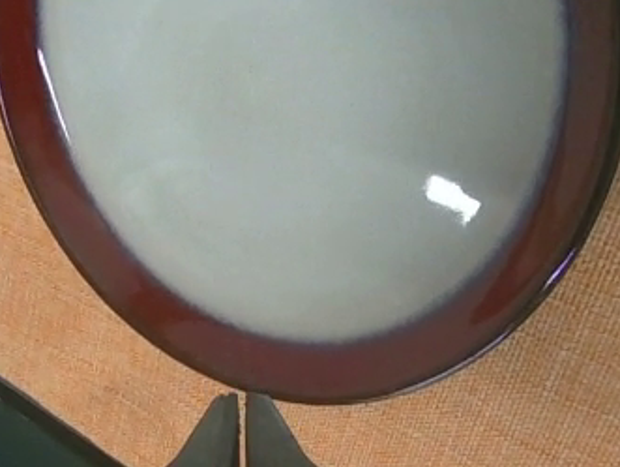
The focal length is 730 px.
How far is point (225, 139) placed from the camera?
230 mm

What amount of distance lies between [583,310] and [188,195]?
4.97 inches

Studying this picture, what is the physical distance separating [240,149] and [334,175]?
0.107 ft

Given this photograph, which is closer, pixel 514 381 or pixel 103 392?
pixel 514 381

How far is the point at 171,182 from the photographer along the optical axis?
247 millimetres

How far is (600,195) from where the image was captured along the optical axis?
6.62 inches

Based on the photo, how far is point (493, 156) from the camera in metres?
0.19

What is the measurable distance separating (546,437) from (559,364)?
0.081 ft

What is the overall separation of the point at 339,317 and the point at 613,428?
0.270ft

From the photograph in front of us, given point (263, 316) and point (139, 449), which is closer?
point (263, 316)

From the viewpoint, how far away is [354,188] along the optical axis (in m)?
0.21

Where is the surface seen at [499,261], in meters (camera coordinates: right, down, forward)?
(0.049, 0.008, 0.195)

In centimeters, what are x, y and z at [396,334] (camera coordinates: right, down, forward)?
(2.5, 3.0, 21.7)

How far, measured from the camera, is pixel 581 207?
173 millimetres

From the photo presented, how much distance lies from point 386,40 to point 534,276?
70 millimetres

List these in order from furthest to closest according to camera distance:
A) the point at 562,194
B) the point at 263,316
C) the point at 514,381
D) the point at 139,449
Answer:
1. the point at 139,449
2. the point at 263,316
3. the point at 514,381
4. the point at 562,194

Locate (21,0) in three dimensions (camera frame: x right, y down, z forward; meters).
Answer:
(-0.098, -0.078, 0.245)

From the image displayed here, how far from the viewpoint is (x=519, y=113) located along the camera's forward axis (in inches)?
7.24

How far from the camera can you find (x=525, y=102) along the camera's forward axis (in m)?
0.18

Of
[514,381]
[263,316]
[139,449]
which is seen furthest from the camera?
[139,449]

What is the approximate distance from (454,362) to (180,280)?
0.345ft

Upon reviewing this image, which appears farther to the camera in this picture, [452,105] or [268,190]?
[268,190]

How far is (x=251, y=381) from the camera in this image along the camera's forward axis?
24.0 centimetres
